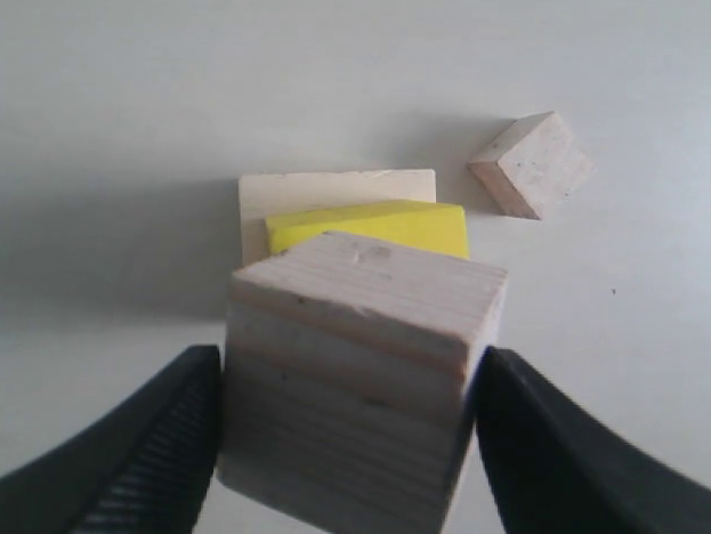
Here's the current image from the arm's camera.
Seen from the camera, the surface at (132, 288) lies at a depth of 291 mm.
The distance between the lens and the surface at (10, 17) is 263 mm.
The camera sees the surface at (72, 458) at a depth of 75 mm.
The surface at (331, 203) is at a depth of 222 mm.
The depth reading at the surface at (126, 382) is 297 mm.
